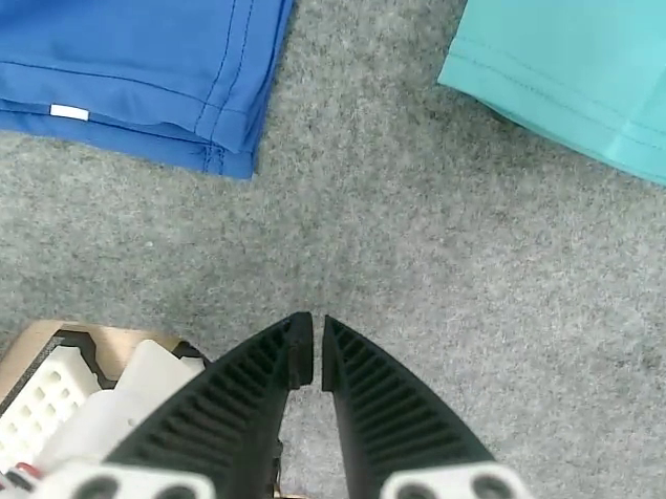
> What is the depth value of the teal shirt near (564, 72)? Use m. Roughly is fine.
0.18
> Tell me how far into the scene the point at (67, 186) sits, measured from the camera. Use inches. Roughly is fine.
8
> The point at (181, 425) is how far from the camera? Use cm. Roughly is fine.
9
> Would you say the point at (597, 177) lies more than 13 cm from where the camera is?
yes
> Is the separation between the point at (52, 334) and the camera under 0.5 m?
yes
